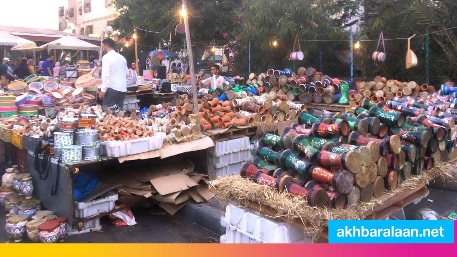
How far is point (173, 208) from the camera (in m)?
4.71
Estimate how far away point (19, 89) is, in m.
6.87
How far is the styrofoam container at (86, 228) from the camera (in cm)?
426.2
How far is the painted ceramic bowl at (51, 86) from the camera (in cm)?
709.0
